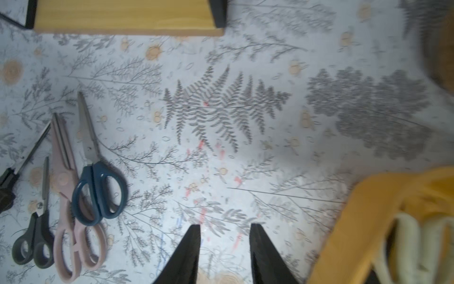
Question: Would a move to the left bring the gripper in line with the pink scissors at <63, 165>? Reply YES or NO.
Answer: YES

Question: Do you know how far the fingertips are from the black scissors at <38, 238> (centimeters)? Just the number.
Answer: 28.6

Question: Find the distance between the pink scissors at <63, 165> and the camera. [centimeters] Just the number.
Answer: 21.5

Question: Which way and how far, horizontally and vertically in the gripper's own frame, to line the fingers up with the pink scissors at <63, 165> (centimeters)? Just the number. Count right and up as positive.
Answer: [-21.9, -3.4]

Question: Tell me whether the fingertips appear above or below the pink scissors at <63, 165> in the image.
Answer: below

